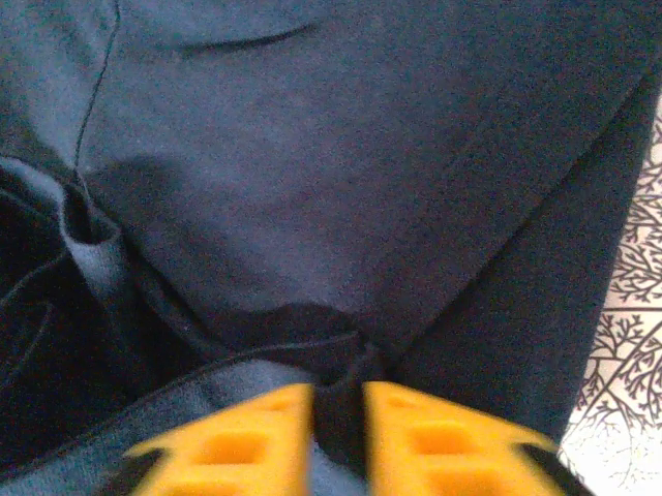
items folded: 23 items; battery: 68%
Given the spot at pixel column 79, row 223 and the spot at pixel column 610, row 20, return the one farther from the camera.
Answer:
spot at pixel column 79, row 223
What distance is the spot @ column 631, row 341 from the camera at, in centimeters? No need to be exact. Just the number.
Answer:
9
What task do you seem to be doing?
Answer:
I seem to be handling or folding a dark piece of clothing or cloth.
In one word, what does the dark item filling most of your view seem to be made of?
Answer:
Fabric
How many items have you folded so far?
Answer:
23 items
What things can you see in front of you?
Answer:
I can see dark bluish cloth, a pale surface with a dark branching pattern, and my yellow-orange gripper fingers.
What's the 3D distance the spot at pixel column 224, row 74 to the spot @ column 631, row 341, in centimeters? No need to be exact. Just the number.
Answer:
12
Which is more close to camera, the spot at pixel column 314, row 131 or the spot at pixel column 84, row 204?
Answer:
spot at pixel column 314, row 131
